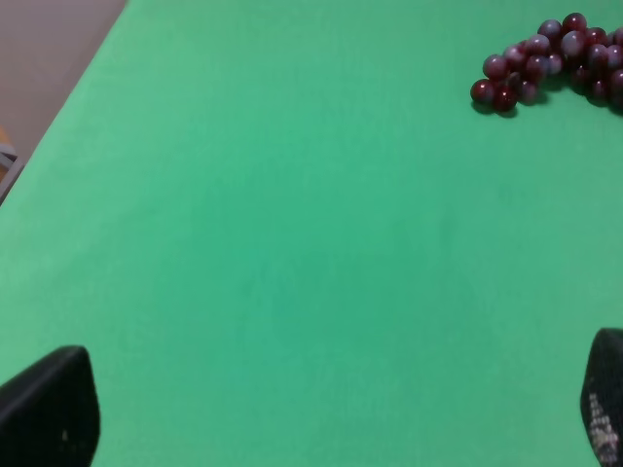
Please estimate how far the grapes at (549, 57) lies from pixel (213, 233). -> 28.6 centimetres
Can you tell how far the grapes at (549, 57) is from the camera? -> 45.3 centimetres
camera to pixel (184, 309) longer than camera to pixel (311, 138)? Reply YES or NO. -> NO
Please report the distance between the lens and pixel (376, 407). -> 33.8 centimetres
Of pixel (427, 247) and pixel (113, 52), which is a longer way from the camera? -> pixel (113, 52)
